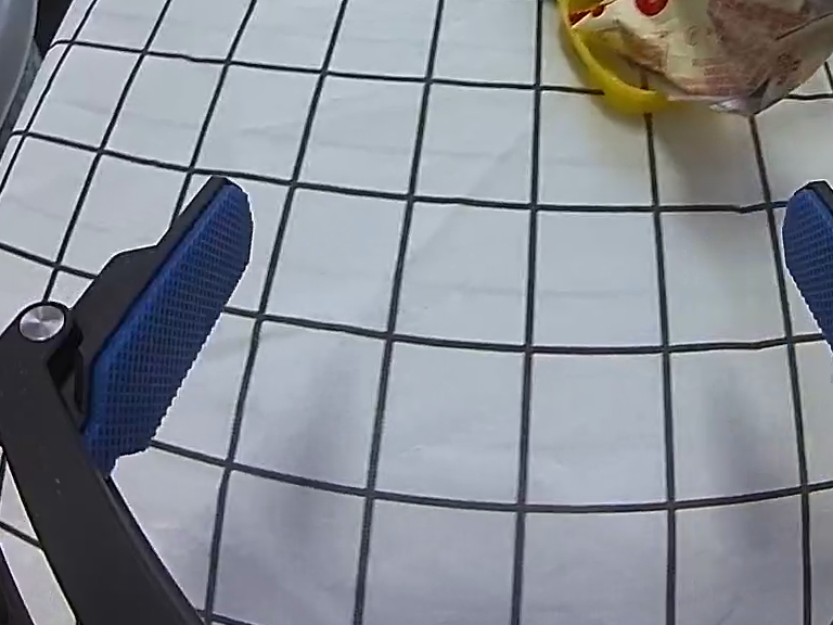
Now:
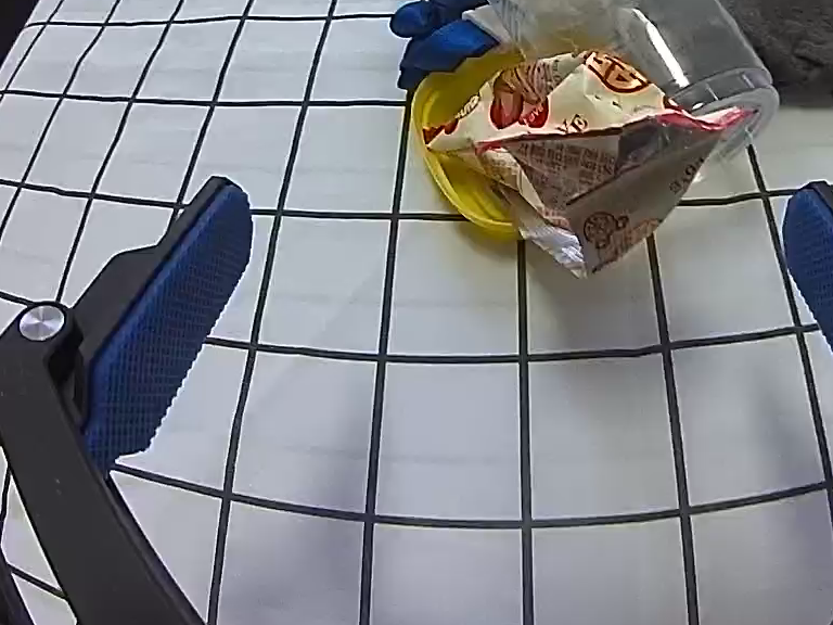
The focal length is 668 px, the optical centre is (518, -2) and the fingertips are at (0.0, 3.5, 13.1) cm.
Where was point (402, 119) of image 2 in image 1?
[536, 9]
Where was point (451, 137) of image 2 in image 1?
[598, 19]
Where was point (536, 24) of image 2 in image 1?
out of view
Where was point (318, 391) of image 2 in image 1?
[476, 236]
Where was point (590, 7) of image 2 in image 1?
out of view
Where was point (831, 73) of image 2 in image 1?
out of view
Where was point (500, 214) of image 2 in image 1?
[640, 85]
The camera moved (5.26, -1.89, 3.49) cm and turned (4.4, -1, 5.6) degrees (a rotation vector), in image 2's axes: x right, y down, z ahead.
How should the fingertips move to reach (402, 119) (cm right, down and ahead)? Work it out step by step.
Match in image 1: (536, 9)
Lens distortion: small
With the camera's turn undone = (536, 9) rotated by (-4.4, 1, -5.6) degrees = (551, 58)
Parallax in x = 551 - 402 = 149 px
Pixels from centre = 551 - 518 = 33 px
Depth = (focal length * move right - pixels from centre * move ahead) / parallax = (668 * 5.26 - 33 * 3.49) / 149 = (3513.68 - 115.17) / 149 = 3398.51 / 149 = 22.8 cm
Right of the camera = (x - centre x) * depth / focal length = (402 - 518) * 22.8 / 668 = -4.0 cm
Down from the camera = (y - centre y) * depth / focal length = (119 - (-2)) * 22.8 / 668 = 4.1 cm
From the fingertips = (right, down, depth) - fingertips = (-4.0, 4.1, 22.8) - (0.0, 3.5, 13.1) = (-4.0, 0.6, 9.7) cm
Between the fingers? no
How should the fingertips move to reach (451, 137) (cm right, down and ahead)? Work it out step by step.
Match in image 1: (598, 19)
Lens distortion: small
With the camera's turn undone = (598, 19) rotated by (-4.4, 1, -5.6) degrees = (614, 62)
Parallax in x = 614 - 451 = 163 px
Pixels from centre = 614 - 518 = 96 px
Depth = (focal length * move right - pixels from centre * move ahead) / parallax = (668 * 5.26 - 96 * 3.49) / 163 = (3513.68 - 335.04) / 163 = 3178.64 / 163 = 19.5 cm
Right of the camera = (x - centre x) * depth / focal length = (451 - 518) * 19.5 / 668 = -2.0 cm
Down from the camera = (y - centre y) * depth / focal length = (137 - (-2)) * 19.5 / 668 = 4.1 cm
From the fingertips = (right, down, depth) - fingertips = (-2.0, 4.1, 19.5) - (0.0, 3.5, 13.1) = (-2.0, 0.6, 6.4) cm
Between the fingers? no
